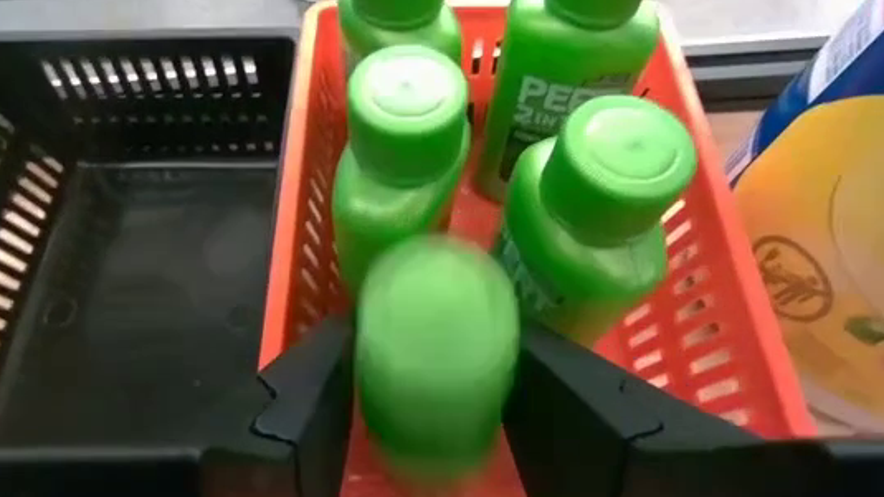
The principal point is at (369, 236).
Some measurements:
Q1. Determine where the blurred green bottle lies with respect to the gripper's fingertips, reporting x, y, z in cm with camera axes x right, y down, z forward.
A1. (-0.1, -0.9, -2.1)

